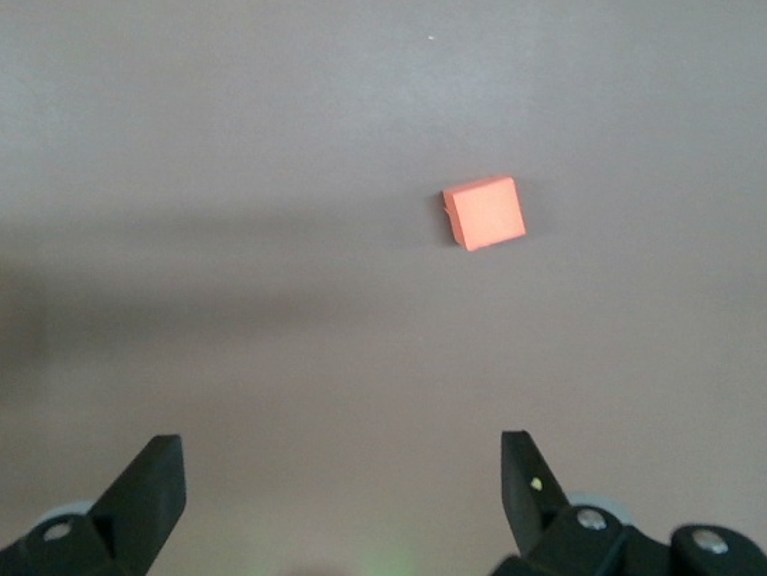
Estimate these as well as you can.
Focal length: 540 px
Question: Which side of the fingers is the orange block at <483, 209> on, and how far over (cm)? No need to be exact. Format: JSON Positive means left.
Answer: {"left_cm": -12}

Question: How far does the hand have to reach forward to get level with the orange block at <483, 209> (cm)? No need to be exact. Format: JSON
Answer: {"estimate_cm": 37}

